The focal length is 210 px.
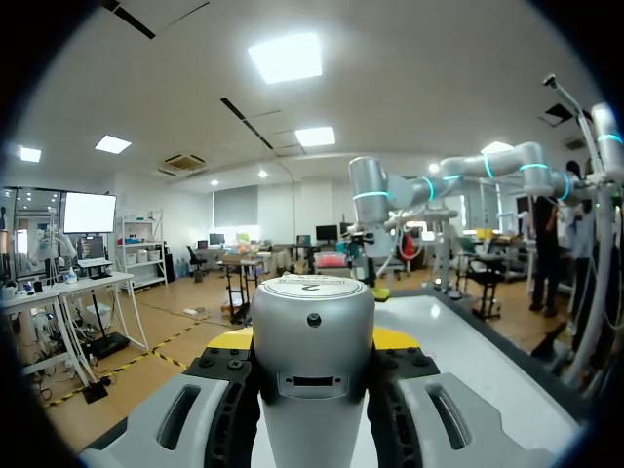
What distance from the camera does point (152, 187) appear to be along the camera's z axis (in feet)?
11.88

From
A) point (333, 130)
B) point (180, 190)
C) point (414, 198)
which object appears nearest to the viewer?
point (414, 198)

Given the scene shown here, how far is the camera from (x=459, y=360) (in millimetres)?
273

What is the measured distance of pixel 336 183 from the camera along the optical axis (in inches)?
190.17

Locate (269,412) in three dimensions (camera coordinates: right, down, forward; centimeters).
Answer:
(-2.2, 7.8, 6.8)

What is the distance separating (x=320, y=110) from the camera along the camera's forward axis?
7.781 ft

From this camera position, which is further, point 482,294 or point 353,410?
point 482,294

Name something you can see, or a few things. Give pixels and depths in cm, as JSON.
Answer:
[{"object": "probe", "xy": [312, 316], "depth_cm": 6.8}]

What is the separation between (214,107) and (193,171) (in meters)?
2.54

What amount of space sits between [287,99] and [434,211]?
2.10 meters

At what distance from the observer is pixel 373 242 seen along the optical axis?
53.2 centimetres

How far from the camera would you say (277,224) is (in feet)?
16.38

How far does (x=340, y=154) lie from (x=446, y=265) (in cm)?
287.9

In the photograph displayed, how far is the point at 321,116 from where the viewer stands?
2524mm

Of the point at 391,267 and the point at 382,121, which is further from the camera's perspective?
the point at 382,121

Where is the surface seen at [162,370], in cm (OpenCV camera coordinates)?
(-122.6, 103.2, 103.9)

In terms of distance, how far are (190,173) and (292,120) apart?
296.0cm

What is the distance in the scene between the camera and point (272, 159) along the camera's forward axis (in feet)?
12.89
